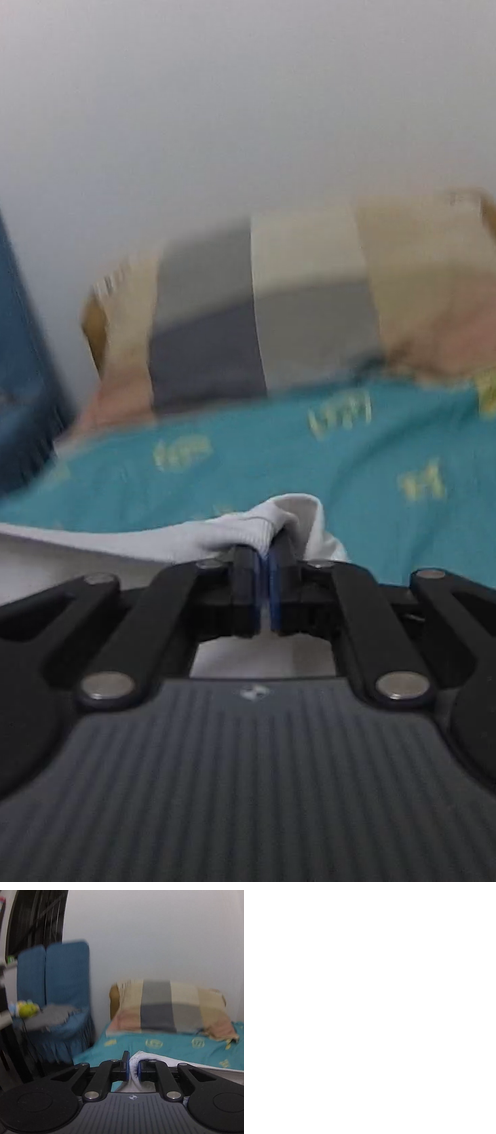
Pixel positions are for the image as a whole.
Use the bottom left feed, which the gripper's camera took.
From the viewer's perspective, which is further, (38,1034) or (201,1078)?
(38,1034)

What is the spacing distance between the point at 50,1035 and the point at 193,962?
101.0 centimetres

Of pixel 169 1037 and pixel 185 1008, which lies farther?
pixel 185 1008

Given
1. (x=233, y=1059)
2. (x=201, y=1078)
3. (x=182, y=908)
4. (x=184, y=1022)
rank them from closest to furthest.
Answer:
(x=201, y=1078) < (x=233, y=1059) < (x=184, y=1022) < (x=182, y=908)

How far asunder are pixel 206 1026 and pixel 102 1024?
74.3 cm

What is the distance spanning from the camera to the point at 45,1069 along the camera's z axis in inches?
34.11

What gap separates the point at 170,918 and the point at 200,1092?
3.529 feet

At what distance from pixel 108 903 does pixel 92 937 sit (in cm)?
30.7

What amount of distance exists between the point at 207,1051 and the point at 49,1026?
2.366ft

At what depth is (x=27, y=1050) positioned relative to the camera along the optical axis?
25.83 inches

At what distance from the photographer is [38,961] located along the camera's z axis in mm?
880

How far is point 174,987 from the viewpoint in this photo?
0.751 metres

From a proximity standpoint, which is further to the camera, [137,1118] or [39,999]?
[39,999]

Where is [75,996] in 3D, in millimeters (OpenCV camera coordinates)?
(-336, -113, 980)

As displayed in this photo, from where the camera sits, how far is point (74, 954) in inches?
36.19

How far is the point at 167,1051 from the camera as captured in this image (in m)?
0.480

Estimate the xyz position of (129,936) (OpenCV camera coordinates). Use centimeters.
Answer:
(4.2, -52.5, 88.0)

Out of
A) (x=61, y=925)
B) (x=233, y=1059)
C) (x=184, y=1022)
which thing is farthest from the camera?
(x=61, y=925)

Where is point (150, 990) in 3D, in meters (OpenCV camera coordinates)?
(0.153, -0.115, 0.753)

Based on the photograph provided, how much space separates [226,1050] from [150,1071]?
0.578 m

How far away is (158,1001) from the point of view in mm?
706

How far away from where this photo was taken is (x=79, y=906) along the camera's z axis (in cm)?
84.1

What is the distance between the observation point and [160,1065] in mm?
94
